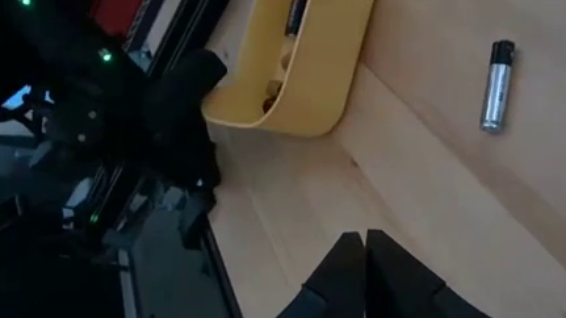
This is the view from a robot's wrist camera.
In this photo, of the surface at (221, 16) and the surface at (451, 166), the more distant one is the surface at (221, 16).
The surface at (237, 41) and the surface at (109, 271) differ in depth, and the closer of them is the surface at (237, 41).
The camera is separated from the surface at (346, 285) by 2.8 in.
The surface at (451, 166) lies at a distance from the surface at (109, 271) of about 102.8 in.
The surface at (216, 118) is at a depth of 11.8 in.
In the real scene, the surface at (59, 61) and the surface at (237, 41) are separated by 6.6 in, point to point.
